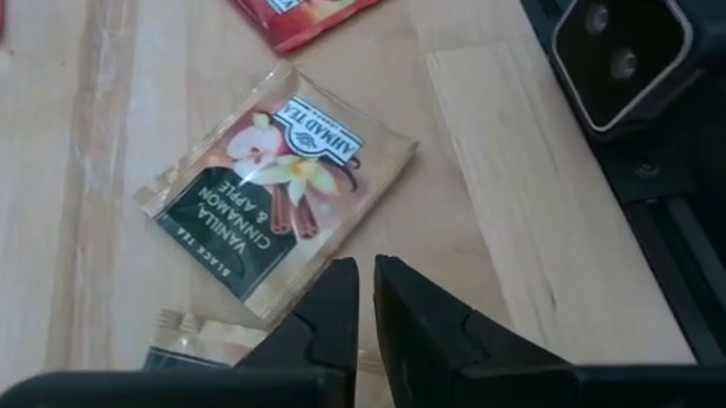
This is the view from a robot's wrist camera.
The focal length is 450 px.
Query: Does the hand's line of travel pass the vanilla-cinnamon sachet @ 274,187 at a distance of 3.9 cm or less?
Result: yes
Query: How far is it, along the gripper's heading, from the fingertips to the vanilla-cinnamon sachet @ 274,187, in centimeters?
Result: 4.0 cm
